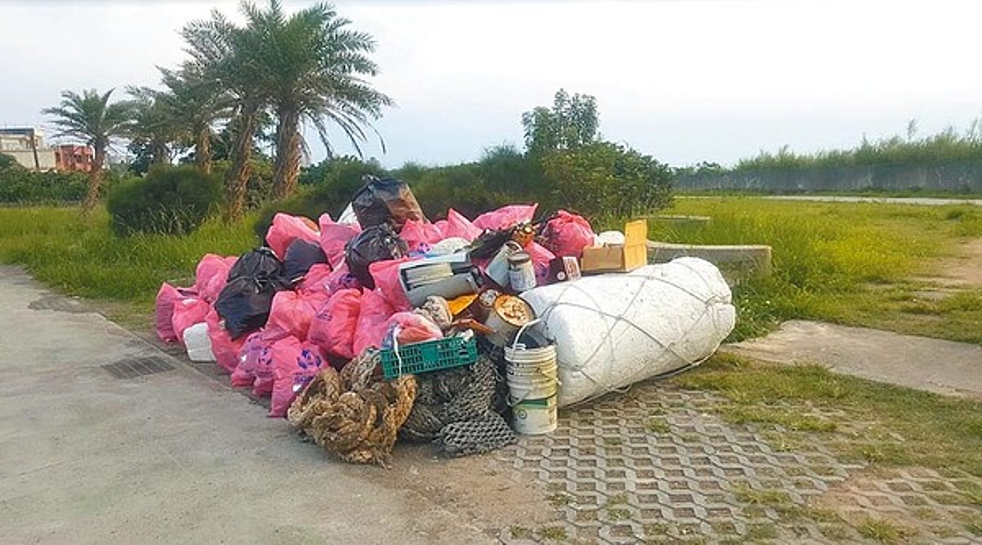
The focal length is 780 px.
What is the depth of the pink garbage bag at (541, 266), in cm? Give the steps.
Edge pixels: (535, 241), (551, 283)
Actual span ≈ 29.5 cm
Span in pixels = √((551 − 535)² + (283 − 241)²) = 45 px
Distance from the camera = focal length × actual span / span in pixels = 780 × 29.5 / 45 = 511.3 cm
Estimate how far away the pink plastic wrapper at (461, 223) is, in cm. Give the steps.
Edge pixels: (445, 224), (482, 231)
Actual span ≈ 27.8 cm
Span in pixels = √((482 − 445)² + (231 − 224)²) = 38 px
Distance from the camera = focal length × actual span / span in pixels = 780 × 27.8 / 38 = 570.6 cm
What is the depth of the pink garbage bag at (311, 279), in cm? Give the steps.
Edge pixels: (295, 288), (326, 288)
Actual span ≈ 22.2 cm
Span in pixels = 326 − 295 = 31 px
Distance from the camera = focal length × actual span / span in pixels = 780 × 22.2 / 31 = 558.6 cm
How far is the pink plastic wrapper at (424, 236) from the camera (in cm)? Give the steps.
Edge pixels: (400, 236), (443, 236)
Actual span ≈ 31.4 cm
Span in pixels = 443 − 400 = 43 px
Distance from the camera = focal length × actual span / span in pixels = 780 × 31.4 / 43 = 569.6 cm
